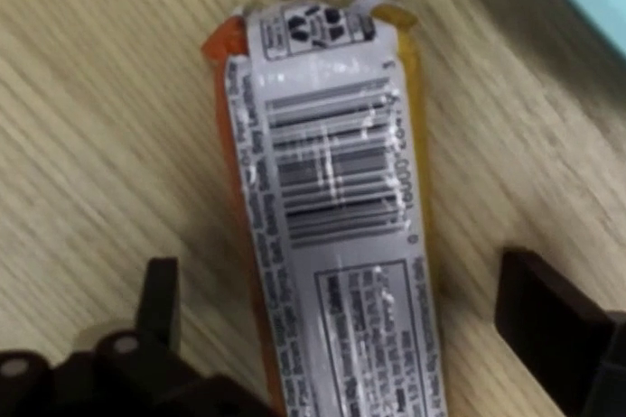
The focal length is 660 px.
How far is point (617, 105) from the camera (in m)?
0.148
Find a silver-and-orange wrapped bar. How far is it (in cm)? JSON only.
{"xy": [341, 227], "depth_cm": 13.7}
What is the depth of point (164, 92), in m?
0.160
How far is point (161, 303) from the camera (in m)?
0.136
